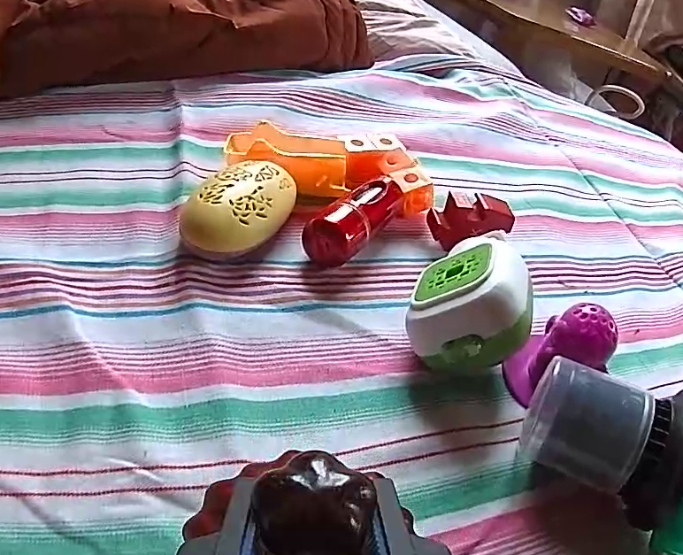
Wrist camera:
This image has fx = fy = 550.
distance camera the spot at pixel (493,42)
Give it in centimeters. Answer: 89.0 centimeters
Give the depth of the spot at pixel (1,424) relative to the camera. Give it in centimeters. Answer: 15.4 centimeters
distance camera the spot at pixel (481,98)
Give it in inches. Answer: 19.4 inches
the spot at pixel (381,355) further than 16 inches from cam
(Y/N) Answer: N
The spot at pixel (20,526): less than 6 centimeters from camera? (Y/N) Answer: N
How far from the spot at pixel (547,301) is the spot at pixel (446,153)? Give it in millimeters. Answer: 147 millimeters
